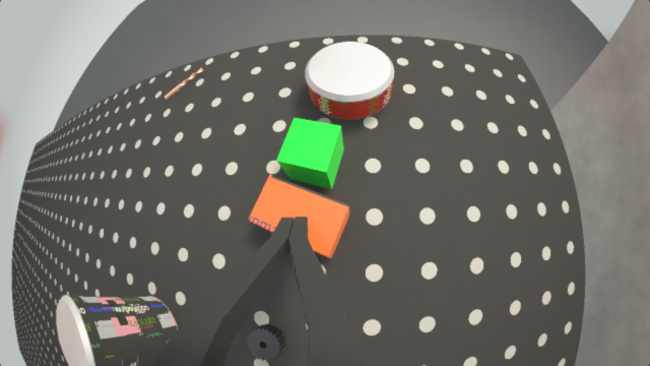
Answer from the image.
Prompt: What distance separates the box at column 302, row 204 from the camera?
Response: Around 166 mm.

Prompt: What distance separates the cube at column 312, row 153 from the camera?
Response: Around 165 mm.

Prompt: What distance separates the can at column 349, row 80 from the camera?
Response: Around 188 mm.

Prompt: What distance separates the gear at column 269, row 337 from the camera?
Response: Around 145 mm.

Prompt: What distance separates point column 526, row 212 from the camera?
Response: Around 161 mm.

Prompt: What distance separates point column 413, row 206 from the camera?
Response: Around 180 mm.

